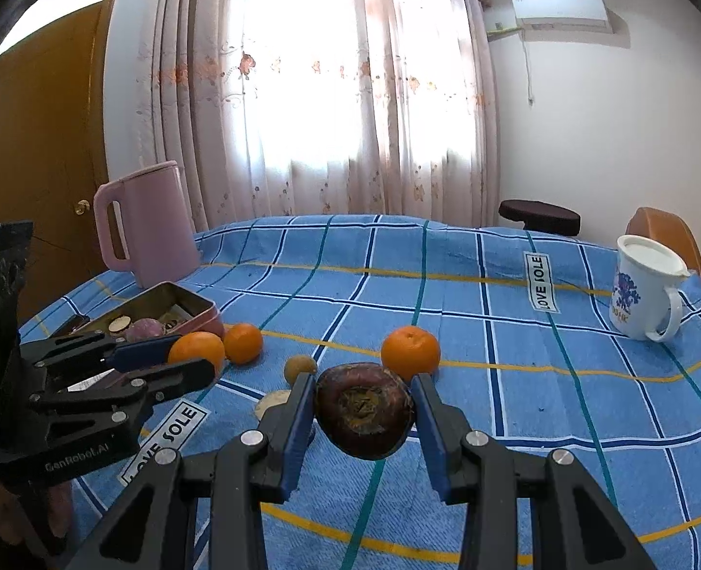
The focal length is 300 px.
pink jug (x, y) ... (151, 234)
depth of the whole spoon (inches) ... No whole spoon visible
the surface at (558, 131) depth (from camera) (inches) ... 65.4
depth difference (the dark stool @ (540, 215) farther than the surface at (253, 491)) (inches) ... 60.9
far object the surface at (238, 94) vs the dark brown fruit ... surface at (238, 94)
